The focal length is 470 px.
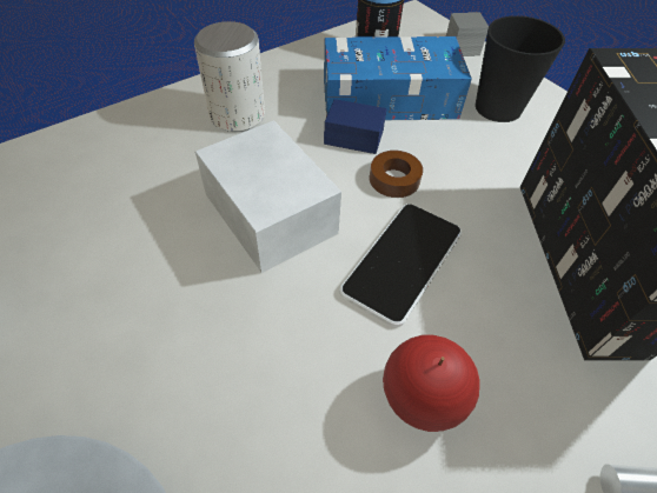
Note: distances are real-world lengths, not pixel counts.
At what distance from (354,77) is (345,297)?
0.949ft

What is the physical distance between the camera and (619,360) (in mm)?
431

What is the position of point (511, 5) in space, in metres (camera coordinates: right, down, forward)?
(0.885, -1.168, 2.353)

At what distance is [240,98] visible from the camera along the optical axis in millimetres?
573

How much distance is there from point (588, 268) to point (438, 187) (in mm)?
191

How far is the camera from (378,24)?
65.0 cm

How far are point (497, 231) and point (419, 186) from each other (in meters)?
0.10

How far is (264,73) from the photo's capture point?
69.7cm

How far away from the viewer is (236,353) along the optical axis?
0.42 metres

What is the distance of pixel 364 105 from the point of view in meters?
0.60

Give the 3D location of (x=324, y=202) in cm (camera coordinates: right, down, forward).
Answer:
(-0.4, -4.2, 45.8)

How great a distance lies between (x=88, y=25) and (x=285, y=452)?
2383 mm

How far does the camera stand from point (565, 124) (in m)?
0.47

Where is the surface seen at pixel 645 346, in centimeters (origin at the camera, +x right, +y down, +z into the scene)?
(27.0, 8.6, 40.9)

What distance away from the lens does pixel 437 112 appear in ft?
2.07

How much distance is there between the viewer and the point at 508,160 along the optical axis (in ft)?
1.95

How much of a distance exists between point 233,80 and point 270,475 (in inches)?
16.66
